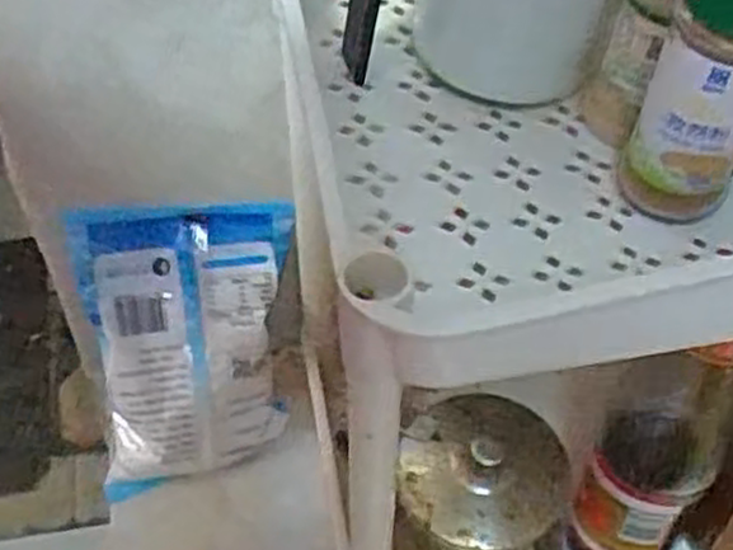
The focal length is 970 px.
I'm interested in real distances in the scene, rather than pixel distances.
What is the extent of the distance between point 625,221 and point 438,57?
0.102m

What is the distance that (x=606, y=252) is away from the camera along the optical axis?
0.336m

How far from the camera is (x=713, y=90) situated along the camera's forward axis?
0.965 ft

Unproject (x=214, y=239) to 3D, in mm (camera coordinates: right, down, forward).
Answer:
(-84, -19, 544)

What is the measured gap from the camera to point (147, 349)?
534mm

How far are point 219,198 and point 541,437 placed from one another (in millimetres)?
208

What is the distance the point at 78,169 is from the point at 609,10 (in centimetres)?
28.4

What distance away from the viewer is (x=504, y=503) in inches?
17.11

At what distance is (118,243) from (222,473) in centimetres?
14.8

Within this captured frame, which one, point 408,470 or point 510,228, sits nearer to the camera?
point 510,228

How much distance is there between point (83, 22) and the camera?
44.3cm

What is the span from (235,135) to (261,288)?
0.317 feet

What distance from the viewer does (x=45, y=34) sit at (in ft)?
1.446

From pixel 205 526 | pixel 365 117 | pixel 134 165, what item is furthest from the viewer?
pixel 205 526

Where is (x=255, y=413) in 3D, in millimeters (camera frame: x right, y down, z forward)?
(-64, 81, 569)

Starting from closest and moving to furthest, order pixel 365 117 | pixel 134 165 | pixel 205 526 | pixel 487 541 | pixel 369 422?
pixel 369 422 → pixel 365 117 → pixel 487 541 → pixel 134 165 → pixel 205 526

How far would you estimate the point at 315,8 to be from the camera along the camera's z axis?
0.414 m

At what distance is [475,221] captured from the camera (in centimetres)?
34.5

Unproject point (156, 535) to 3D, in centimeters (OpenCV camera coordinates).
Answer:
(-11.9, 14.9, 55.2)

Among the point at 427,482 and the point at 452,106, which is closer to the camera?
the point at 452,106

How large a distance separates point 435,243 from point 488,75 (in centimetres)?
8.4

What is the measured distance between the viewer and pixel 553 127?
38.1 centimetres

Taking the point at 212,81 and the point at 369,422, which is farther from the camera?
the point at 212,81
